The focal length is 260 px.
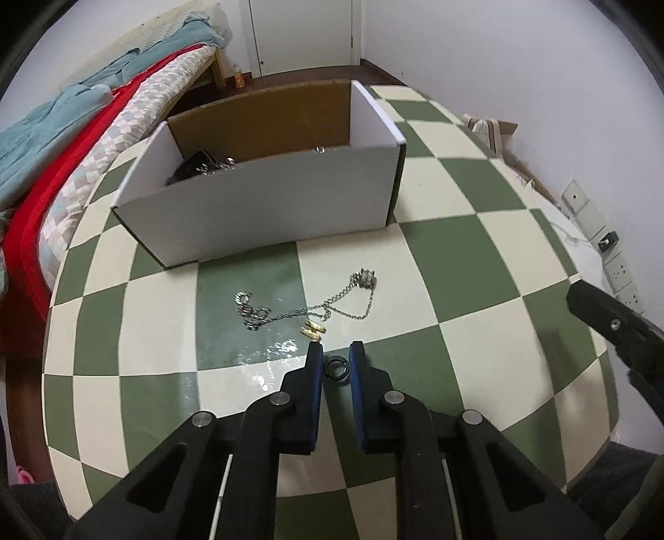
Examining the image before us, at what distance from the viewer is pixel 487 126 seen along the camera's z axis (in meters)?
0.525

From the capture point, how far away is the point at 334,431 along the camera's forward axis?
11.5cm

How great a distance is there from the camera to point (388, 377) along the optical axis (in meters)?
0.094

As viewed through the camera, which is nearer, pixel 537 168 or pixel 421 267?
pixel 421 267

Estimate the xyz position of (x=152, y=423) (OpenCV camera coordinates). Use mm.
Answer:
(-114, 89, 111)

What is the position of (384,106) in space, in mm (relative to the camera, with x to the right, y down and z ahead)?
(67, -232, 275)

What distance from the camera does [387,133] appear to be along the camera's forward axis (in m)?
0.127

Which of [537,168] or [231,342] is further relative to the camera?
[537,168]

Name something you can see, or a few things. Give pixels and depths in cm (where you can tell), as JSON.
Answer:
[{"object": "open white cardboard box", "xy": [265, 207], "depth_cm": 13.7}, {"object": "silver chain necklace", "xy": [315, 307]}, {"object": "small black ring", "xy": [336, 368]}, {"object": "gold ring", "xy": [314, 327]}]

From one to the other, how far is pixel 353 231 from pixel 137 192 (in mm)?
156

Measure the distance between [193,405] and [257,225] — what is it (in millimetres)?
116

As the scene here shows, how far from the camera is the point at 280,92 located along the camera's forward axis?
0.546ft

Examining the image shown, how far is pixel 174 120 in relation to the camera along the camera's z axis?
0.159 m

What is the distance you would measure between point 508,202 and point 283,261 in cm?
21.1

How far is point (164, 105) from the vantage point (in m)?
0.499

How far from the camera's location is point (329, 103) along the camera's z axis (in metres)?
0.184

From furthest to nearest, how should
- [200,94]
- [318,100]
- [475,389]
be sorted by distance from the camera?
1. [200,94]
2. [318,100]
3. [475,389]

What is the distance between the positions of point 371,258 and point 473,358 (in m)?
0.090
